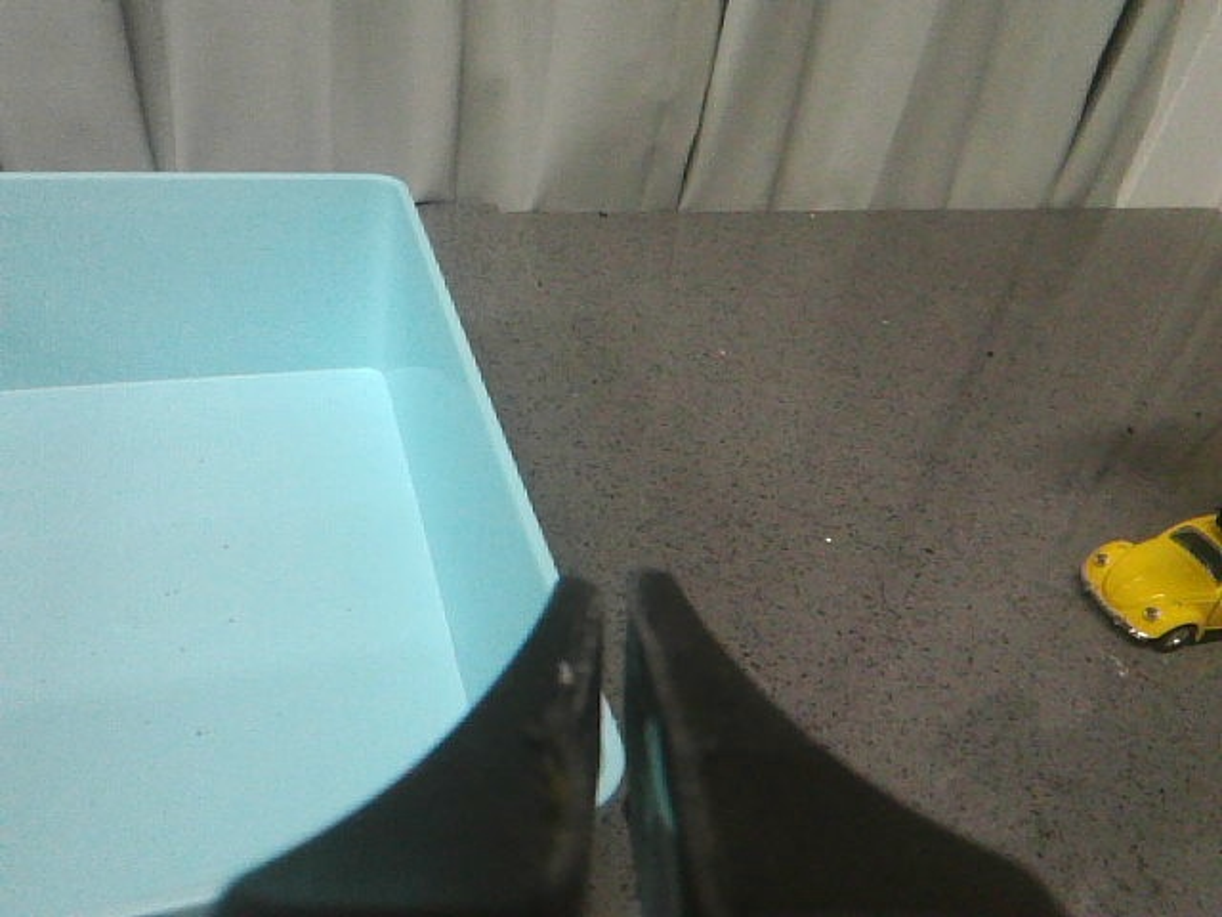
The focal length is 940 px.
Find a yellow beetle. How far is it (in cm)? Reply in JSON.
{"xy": [1156, 587], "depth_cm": 40.3}
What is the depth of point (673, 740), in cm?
7.5
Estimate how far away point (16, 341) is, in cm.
41.2
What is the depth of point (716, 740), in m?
0.074
